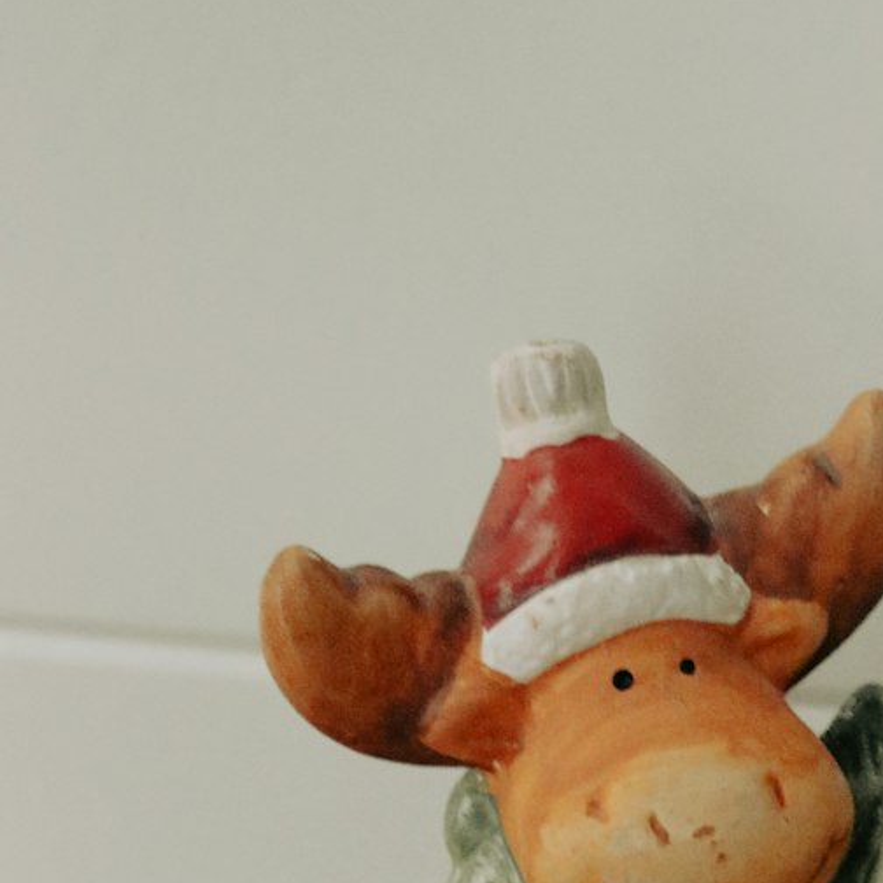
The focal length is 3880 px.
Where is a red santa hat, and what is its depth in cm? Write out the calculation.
Location: (582, 522)
Opposite edges: (529, 344), (615, 633)
Span in the image = √((615 − 529)² + (633 − 344)²) = 302 px
True span ≈ 3.3 cm
Depth = focal length × true span / span in the image = 3880 × 3.3 / 302 = 42.4 cm
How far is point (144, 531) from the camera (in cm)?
51.5
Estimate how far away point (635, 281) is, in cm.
48.9
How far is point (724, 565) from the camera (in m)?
0.429
